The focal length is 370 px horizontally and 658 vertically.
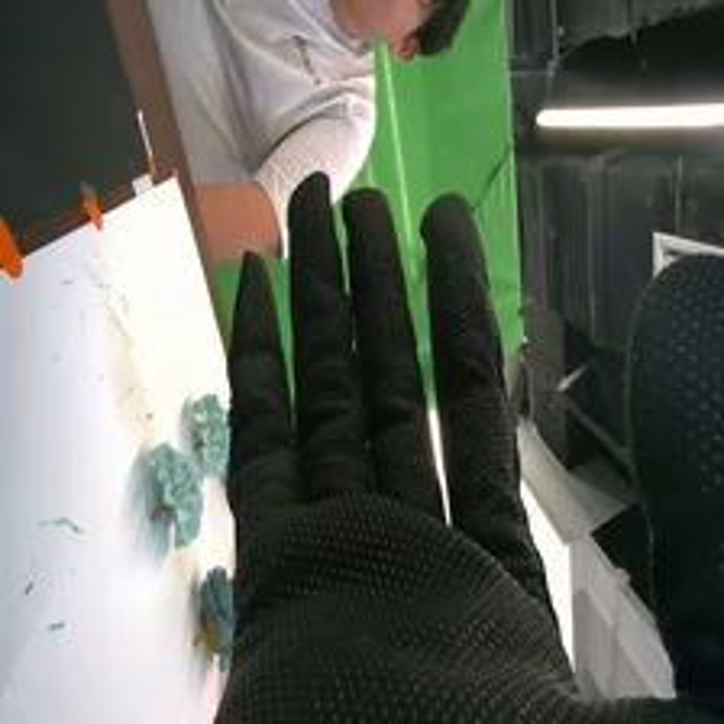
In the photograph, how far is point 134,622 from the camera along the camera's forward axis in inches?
8.27

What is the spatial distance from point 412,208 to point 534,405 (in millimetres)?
1928

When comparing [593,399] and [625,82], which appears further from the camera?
[593,399]

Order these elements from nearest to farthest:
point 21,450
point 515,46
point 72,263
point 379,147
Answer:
point 21,450 < point 72,263 < point 379,147 < point 515,46

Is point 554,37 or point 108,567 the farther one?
point 554,37

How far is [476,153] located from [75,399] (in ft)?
4.42

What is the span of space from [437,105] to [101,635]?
132.6cm

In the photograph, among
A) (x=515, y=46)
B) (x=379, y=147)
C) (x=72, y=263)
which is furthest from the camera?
(x=515, y=46)

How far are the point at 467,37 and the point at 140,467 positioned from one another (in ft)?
4.46

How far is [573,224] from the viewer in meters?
2.06

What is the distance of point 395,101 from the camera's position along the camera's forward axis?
4.206 ft

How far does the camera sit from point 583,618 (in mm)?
2538

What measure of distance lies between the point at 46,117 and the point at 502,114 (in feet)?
4.50

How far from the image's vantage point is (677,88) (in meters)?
1.46

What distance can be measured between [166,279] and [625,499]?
2965 millimetres

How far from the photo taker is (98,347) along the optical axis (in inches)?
8.70

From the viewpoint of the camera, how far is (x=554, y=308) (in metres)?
2.33

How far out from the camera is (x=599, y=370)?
2.19m

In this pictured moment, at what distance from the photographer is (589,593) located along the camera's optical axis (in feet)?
7.98

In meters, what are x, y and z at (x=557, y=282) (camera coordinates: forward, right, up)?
(2.260, 1.195, 0.269)

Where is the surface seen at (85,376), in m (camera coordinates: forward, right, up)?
(0.206, -0.159, -0.005)

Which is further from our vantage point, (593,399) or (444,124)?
(593,399)

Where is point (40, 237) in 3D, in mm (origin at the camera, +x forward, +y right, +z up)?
(190, -171, 36)
